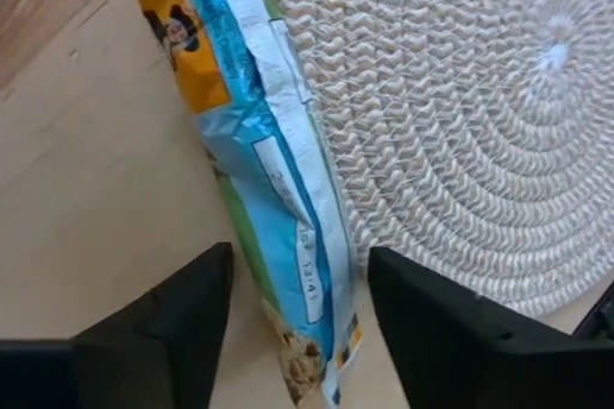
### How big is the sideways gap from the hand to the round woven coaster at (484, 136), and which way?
right 6.0cm

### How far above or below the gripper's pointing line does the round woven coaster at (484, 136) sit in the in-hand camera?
up 3.2cm

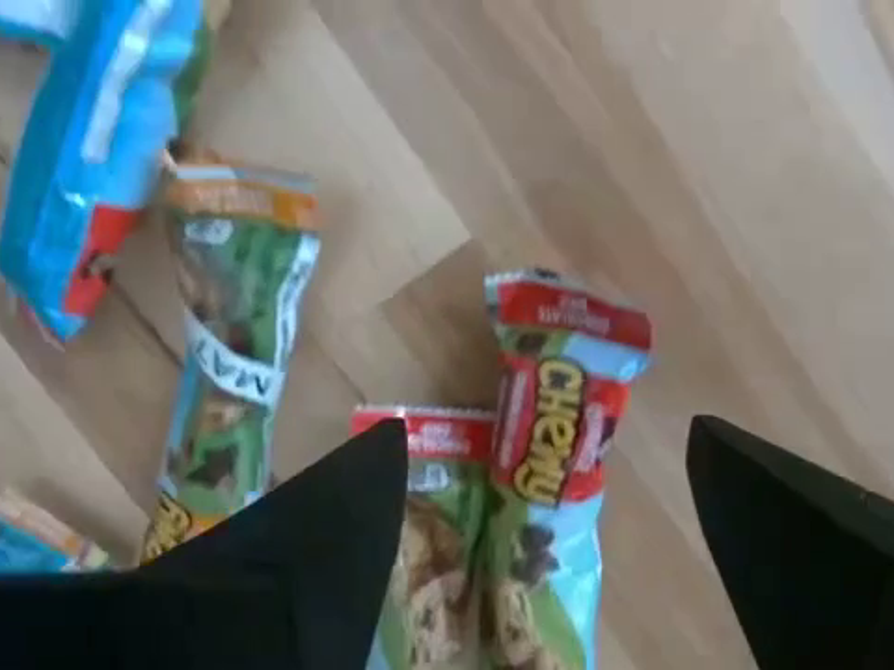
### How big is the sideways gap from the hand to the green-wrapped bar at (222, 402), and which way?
left 7.9cm

